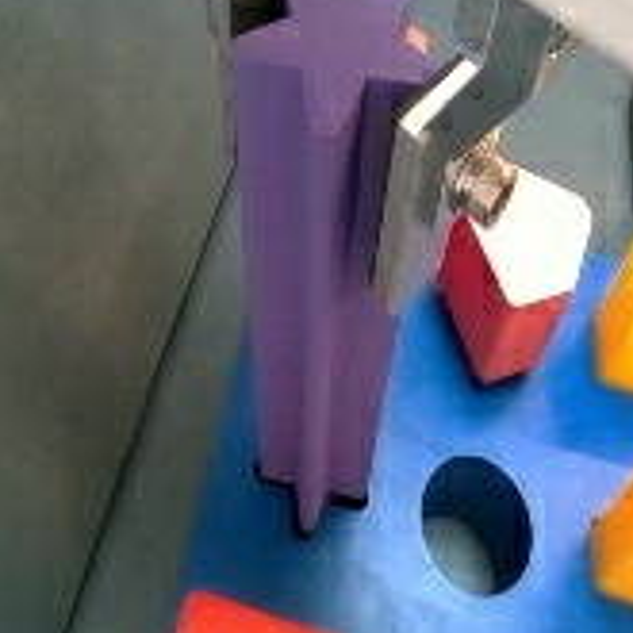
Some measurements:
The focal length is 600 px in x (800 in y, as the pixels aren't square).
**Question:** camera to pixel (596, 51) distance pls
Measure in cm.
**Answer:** Approximately 46.0 cm.

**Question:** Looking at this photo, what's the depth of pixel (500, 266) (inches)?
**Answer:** Approximately 9.0 in.

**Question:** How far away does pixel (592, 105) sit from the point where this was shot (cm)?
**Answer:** Approximately 43.3 cm.

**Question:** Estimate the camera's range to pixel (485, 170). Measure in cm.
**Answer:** Approximately 11.0 cm.

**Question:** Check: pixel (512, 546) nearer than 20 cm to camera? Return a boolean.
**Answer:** False

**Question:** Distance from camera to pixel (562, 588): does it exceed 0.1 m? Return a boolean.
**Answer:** True

